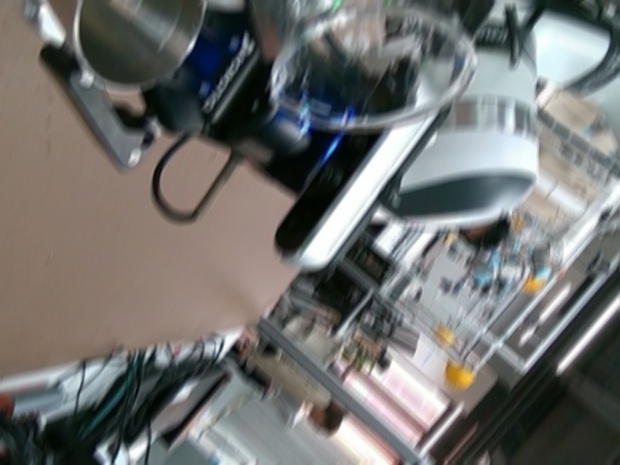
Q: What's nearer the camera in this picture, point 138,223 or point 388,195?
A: point 388,195
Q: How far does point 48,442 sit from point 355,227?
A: 72.8cm
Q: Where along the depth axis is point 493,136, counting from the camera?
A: 34.3cm
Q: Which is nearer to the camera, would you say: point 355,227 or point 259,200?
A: point 355,227
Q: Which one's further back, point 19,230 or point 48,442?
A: point 48,442
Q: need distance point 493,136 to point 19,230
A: 39.1cm
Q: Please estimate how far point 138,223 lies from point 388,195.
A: 39.4cm
